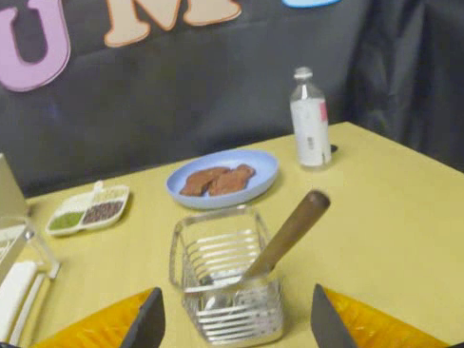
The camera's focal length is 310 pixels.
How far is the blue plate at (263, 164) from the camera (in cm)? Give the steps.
True size ≈ 20.2 cm
Edges: (168, 191), (278, 167)
Size in the image = √((278 − 168)² + (191 − 167)²) = 113 px
Distance = focal length × true size / size in the image = 310 × 20.2 / 113 = 55.4 cm
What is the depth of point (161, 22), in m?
0.693
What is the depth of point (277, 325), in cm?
21.7
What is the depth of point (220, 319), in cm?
21.0
